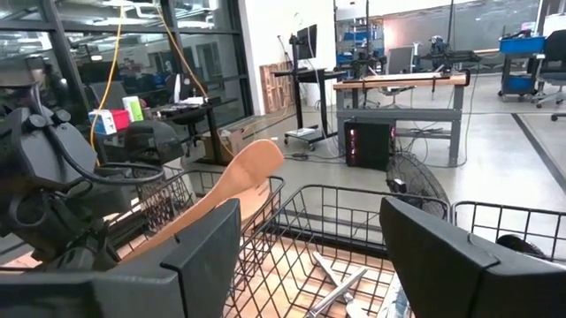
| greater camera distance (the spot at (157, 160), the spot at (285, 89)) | the spot at (285, 89) |
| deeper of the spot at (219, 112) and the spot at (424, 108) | the spot at (219, 112) |
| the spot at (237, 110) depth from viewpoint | 541 centimeters |
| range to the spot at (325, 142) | 392 centimeters |
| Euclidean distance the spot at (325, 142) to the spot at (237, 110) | 220 centimeters |
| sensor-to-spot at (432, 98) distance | 309 centimeters |
